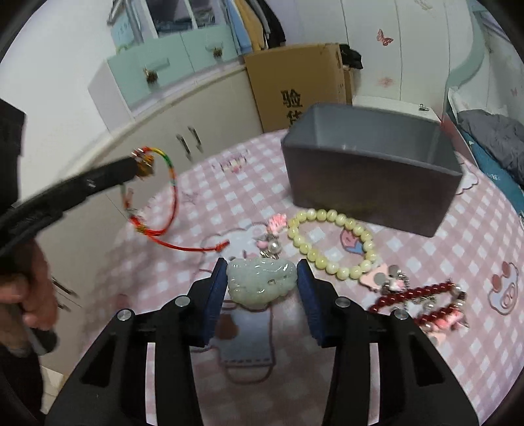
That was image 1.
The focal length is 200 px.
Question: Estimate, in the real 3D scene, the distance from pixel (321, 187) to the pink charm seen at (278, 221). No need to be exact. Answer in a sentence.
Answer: Pixel (321, 187) and the pink charm seen at (278, 221) sit about 2 in from each other.

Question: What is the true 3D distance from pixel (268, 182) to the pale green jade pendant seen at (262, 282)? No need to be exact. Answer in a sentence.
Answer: The straight-line distance between pixel (268, 182) and the pale green jade pendant seen at (262, 282) is 5 in.

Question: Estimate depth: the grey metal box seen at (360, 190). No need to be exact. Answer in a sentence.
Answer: Measured from the camera, the grey metal box seen at (360, 190) is 5 in away.

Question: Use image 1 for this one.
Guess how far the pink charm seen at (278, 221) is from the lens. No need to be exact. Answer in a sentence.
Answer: Measured from the camera, the pink charm seen at (278, 221) is 7 in away.

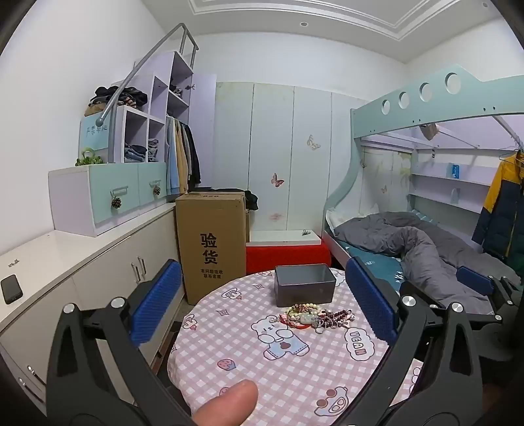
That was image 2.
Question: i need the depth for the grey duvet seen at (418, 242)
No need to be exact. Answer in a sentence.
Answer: The grey duvet seen at (418, 242) has a depth from the camera of 38 in.

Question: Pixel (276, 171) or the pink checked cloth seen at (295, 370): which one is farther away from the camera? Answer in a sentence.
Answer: When pixel (276, 171) and the pink checked cloth seen at (295, 370) are compared by camera distance, the farther is pixel (276, 171).

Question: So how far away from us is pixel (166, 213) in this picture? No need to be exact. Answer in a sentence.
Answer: Seen from the camera, pixel (166, 213) lies at a depth of 44 in.

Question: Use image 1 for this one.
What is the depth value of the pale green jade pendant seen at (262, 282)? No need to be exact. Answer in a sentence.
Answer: The pale green jade pendant seen at (262, 282) sits 5 in from the camera.

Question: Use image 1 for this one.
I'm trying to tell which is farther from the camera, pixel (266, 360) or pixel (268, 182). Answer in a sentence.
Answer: Comparing pixel (268, 182) and pixel (266, 360), the more distant object is pixel (268, 182).

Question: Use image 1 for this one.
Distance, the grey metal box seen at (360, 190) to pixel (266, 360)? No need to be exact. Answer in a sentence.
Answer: The straight-line distance between the grey metal box seen at (360, 190) and pixel (266, 360) is 5 in.

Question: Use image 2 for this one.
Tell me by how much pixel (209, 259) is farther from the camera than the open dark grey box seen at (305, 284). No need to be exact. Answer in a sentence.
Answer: The range offset of pixel (209, 259) beyond the open dark grey box seen at (305, 284) is 33 in.

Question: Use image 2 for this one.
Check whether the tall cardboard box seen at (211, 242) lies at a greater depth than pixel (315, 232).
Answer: no

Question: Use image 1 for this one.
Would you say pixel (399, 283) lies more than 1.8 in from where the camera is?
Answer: yes

